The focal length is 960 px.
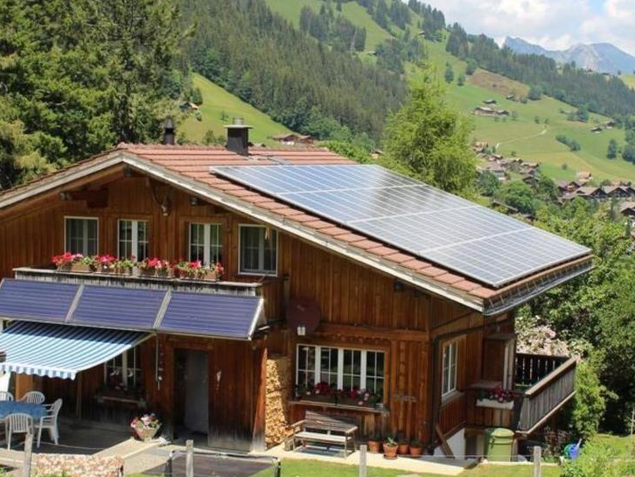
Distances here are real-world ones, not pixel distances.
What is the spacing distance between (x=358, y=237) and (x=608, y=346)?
53.3 feet

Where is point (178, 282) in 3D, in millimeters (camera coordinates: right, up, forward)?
(-3025, -952, 20978)

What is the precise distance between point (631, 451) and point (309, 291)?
846 centimetres

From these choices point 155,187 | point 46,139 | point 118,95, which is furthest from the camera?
point 118,95

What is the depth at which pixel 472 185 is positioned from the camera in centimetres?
5768

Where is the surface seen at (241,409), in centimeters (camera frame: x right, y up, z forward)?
(-164, -369, 2095)

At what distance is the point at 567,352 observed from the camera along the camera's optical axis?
33881 millimetres

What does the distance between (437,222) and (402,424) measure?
5700mm

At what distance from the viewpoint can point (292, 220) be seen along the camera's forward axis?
20.0 m

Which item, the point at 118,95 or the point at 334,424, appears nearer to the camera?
the point at 334,424

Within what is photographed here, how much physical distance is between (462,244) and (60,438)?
1012 cm

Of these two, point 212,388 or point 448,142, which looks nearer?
point 212,388

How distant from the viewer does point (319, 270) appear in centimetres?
2122

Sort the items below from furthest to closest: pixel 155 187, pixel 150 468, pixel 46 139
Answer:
1. pixel 46 139
2. pixel 155 187
3. pixel 150 468

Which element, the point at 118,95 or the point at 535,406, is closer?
the point at 535,406

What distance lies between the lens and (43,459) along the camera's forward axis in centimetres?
1588

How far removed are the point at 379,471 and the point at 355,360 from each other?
2.85m

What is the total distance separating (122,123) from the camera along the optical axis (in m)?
51.7

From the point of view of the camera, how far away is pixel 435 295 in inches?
748

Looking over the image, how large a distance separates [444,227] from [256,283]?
18.3 feet

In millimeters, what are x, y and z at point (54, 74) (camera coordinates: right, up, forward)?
(-12351, 7683, 44768)

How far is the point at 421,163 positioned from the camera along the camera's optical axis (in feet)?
177

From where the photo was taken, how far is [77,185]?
2221 centimetres
